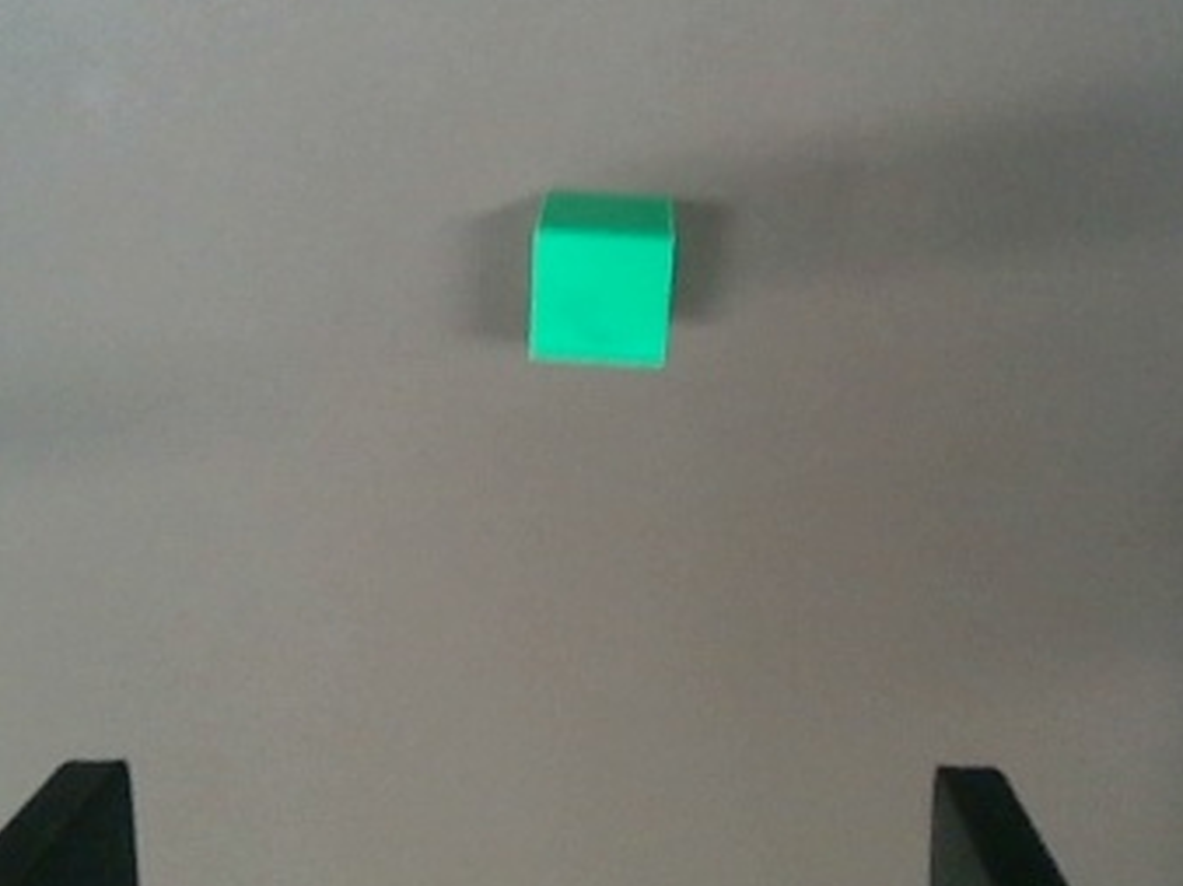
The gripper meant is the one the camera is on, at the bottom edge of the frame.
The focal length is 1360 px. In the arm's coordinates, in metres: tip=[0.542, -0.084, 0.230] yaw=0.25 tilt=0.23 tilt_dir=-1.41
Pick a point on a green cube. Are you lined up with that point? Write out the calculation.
Green cube: pixel (607, 278)
Going straight down, the gripper lands at: (592, 348)
Error right in the image ≈ 0.005 m
Error up in the image ≈ 0.019 m
Image right, in the arm's axes = (cos(yaw), sin(yaw)) = (cos(0.25), sin(0.25)) = (0.969, 0.247)
Image up, in the arm's axes = (-sin(yaw), cos(yaw)) = (-0.247, 0.969)
Move = error right * image right + error up * image up = 0.005 * (0.969, 0.247) + 0.019 * (-0.247, 0.969) = (0.000, 0.020) m
New position = tip + move = (0.542, -0.084) + (0.000, 0.020) = (0.542, -0.064) m
Distance to move = sqrt(0.000^2 + 0.020^2) = 0.02000 m
Lined up (within 0.02 m)? 0.02000 >= 0.02, so no
